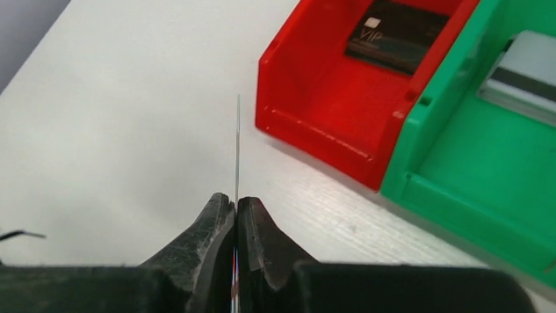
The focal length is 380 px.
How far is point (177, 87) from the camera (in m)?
0.429
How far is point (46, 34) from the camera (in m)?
0.579
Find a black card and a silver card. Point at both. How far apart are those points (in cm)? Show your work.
Black card: pixel (396, 34), depth ≈ 33.0 cm
Silver card: pixel (548, 80), depth ≈ 26.3 cm
Gap in the image plane ≈ 9.6 cm
Depth gap = 33.0 − 26.3 = 6.7 cm
Straight-line distance = √(gap in the image plane² + depth gap²) = √(9.6² + 6.7²) = 11.7 cm
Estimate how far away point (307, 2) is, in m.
0.299
